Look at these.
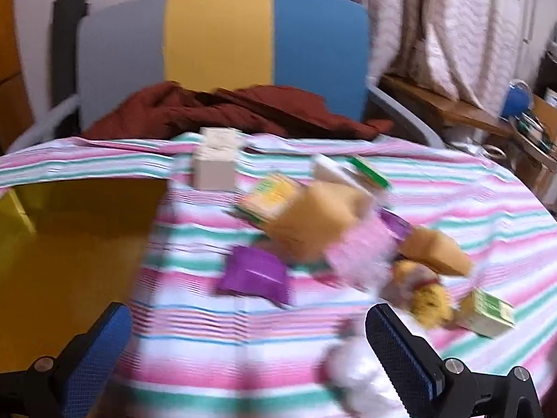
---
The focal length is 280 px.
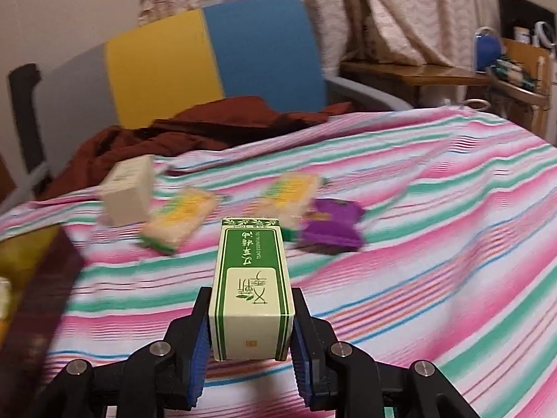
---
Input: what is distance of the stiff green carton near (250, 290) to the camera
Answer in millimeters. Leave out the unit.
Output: 103
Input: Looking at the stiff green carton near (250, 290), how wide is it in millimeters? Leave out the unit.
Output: 30
